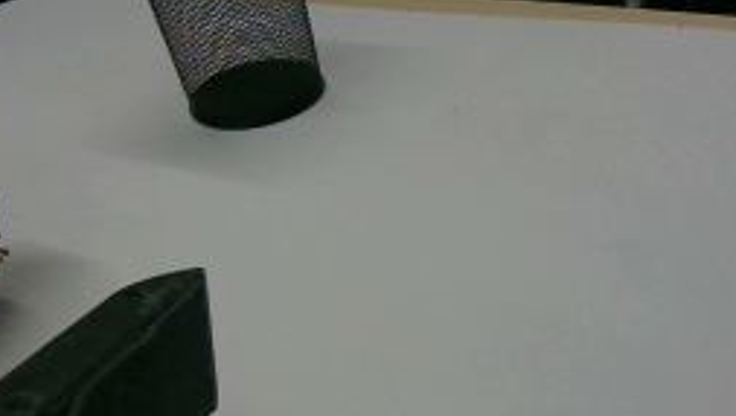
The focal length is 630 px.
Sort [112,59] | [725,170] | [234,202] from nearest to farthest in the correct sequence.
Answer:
1. [725,170]
2. [234,202]
3. [112,59]

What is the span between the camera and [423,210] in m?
0.29

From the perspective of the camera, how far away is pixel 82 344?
69 millimetres

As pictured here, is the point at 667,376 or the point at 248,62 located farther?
the point at 248,62

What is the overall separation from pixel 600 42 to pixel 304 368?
30.0 centimetres

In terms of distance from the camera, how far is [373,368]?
21.8 cm

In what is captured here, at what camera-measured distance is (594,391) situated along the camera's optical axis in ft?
0.64

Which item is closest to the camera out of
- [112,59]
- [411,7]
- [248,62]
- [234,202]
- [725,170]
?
[725,170]

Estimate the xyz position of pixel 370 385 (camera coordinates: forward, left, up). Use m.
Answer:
(0.212, -0.001, -0.060)

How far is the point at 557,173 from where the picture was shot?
29.4 cm

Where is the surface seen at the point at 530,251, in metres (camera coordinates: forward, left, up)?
(0.253, -0.067, -0.018)

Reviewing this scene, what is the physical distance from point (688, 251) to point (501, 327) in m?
0.08

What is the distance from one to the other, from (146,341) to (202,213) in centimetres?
24.7

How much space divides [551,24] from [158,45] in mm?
293

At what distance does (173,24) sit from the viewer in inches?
13.88

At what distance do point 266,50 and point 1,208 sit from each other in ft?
0.52

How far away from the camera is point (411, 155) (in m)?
0.33

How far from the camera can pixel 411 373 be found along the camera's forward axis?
213 mm

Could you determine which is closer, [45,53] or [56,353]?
[56,353]

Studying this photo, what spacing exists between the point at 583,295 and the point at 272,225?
14.3cm

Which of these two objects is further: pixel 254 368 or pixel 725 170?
pixel 725 170

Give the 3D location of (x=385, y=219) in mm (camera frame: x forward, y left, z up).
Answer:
(286, -9, -6)

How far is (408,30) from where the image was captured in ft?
1.52
